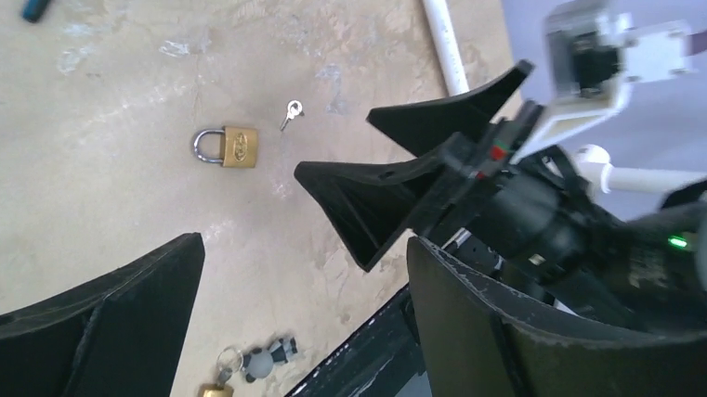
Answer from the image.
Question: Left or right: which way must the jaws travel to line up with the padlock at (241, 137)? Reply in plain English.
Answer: Compared with the jaws, the padlock at (241, 137) is off to the left.

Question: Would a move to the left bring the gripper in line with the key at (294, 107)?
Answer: yes

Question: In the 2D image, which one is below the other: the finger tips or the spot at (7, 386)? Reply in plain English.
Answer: The spot at (7, 386) appears below the finger tips in the 2D image.

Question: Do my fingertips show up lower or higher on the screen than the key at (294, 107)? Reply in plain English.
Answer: The fingertips are lower in the photo.

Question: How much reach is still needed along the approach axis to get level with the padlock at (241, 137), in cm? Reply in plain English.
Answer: Only counting the approach direction, the padlock at (241, 137) is forward of the fingertip plane by 18.7 centimetres.

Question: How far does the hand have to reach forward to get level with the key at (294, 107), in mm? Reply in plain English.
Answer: For the fingertips to be even with the key at (294, 107), the arm must advance 243 millimetres.

